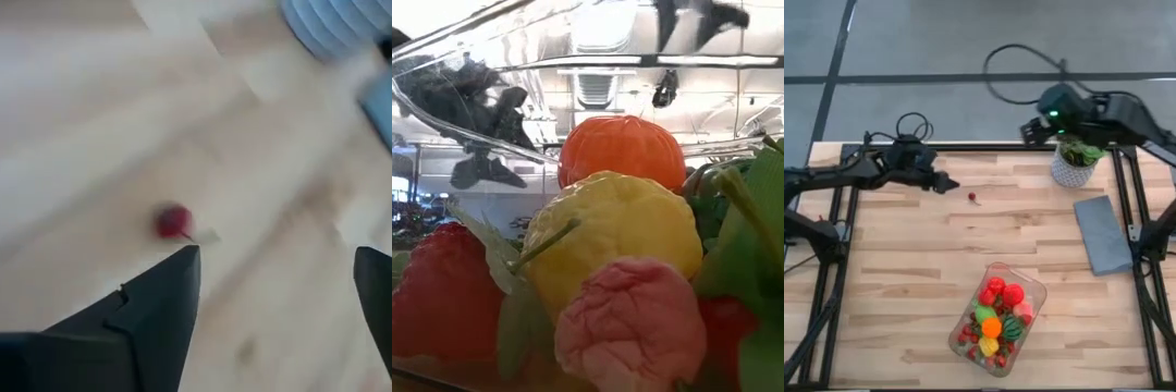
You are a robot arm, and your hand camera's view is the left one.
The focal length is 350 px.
[request] you're the gripper. is the berry at 174,222 less than 170mm from your fingertips?
(a) No
(b) Yes
[reply] b
